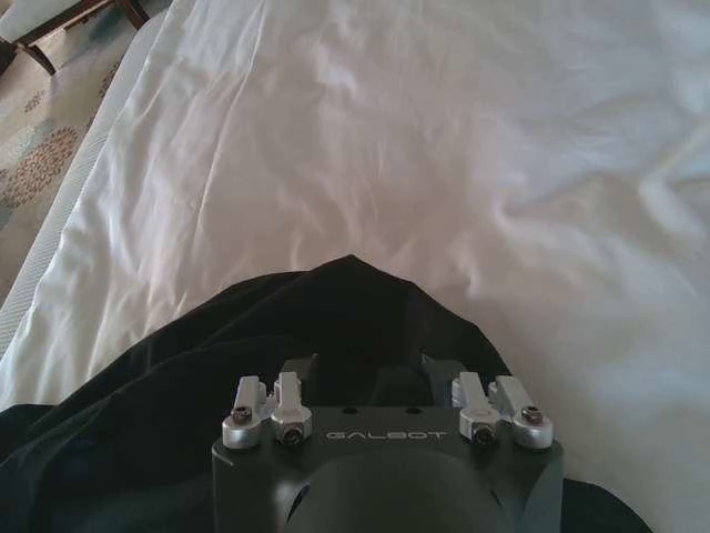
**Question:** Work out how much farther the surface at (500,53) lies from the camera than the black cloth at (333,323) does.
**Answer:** The surface at (500,53) sits 0.07 metres further back.

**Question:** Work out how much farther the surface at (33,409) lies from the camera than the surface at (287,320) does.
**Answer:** The surface at (33,409) sits 0.08 metres further back.

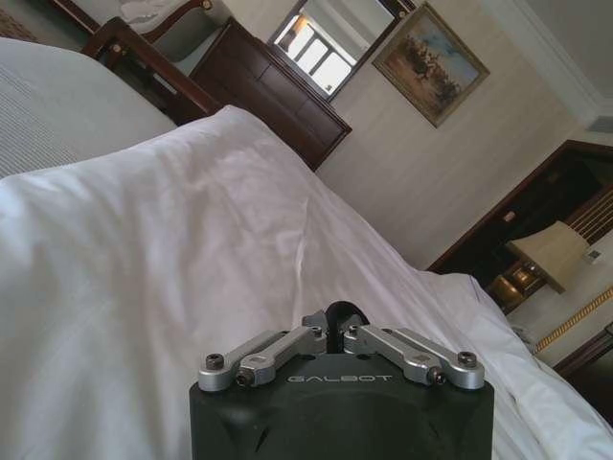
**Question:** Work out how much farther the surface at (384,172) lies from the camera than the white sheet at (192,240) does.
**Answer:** The surface at (384,172) sits 3.01 metres further back.

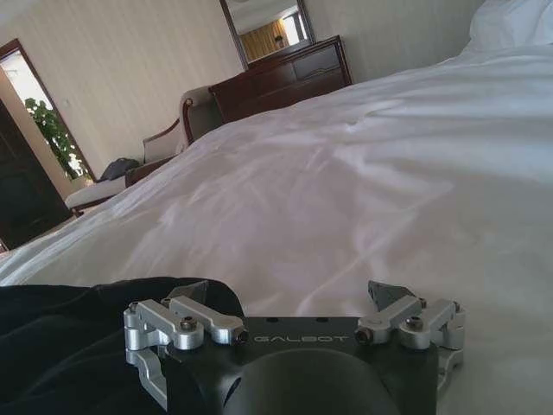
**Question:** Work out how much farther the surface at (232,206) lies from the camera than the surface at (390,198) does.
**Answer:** The surface at (232,206) sits 0.11 metres further back.

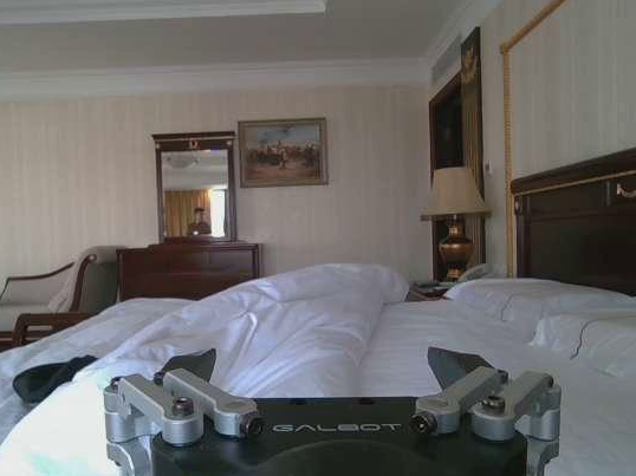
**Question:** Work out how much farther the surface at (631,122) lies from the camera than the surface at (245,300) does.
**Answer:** The surface at (631,122) sits 0.80 metres further back.

